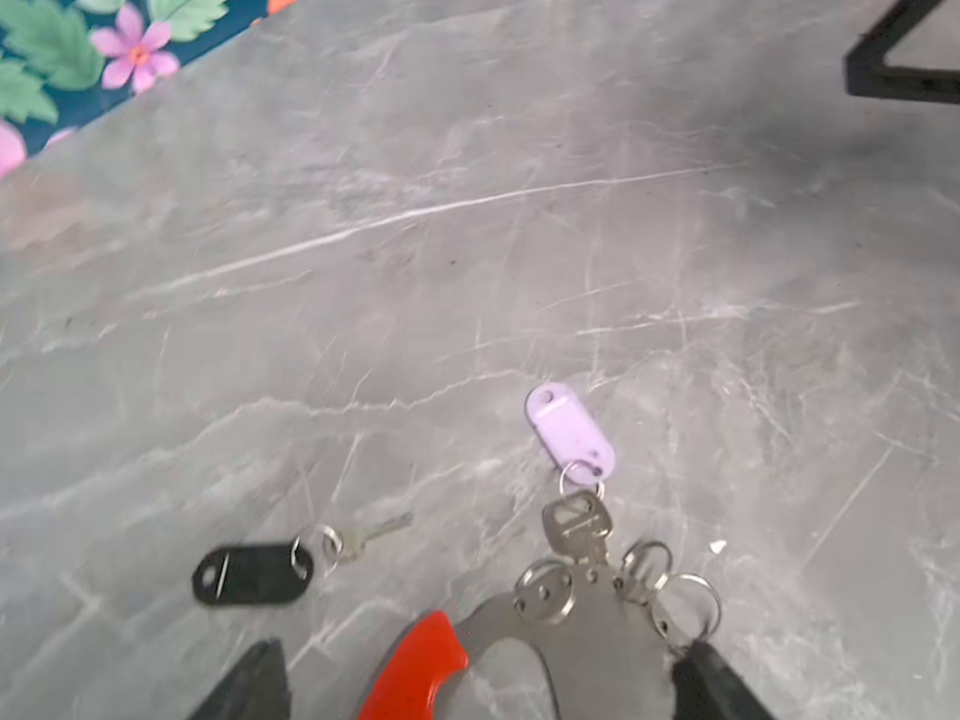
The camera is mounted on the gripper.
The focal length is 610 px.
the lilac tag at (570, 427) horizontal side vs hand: right
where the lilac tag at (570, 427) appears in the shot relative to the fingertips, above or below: above
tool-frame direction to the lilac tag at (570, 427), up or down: down
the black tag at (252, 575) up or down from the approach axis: down
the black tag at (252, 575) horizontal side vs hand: left
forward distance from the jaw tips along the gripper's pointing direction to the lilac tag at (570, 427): 147 millimetres
